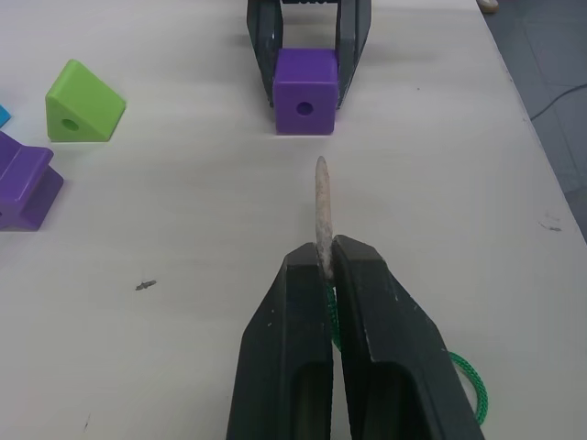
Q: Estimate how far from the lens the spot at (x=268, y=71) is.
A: About 170 mm
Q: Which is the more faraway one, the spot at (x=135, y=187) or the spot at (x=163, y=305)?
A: The spot at (x=135, y=187)
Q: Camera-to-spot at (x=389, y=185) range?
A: About 151 mm
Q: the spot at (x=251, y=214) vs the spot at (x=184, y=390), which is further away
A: The spot at (x=251, y=214)
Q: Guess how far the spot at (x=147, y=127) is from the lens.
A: About 183 mm
